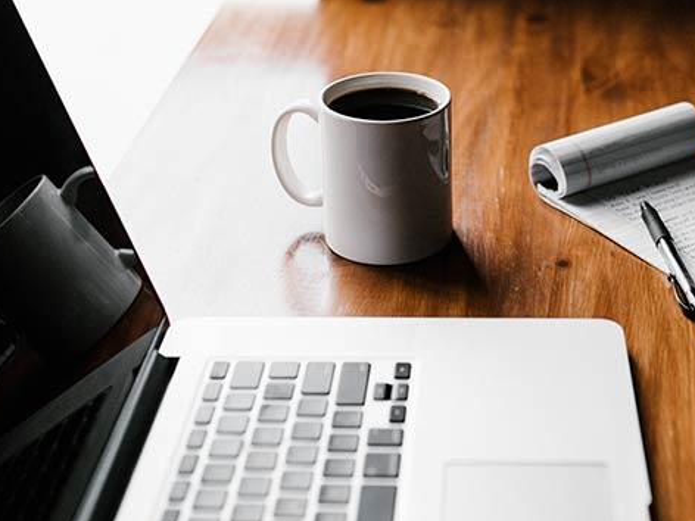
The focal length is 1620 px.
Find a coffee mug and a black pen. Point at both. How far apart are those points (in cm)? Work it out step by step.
Coffee mug: pixel (377, 165), depth ~ 77.9 cm
Black pen: pixel (676, 270), depth ~ 80.4 cm
Offset across the image ~ 15.4 cm
Depth offset = 80.4 - 77.9 = 2.5 cm
Total distance = sqrt(offset across the image**2 + depth offset**2) = sqrt(15.4**2 + 2.5**2) = 15.6 cm
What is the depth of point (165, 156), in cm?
90.1
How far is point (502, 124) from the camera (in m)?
0.97
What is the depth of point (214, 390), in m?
0.70
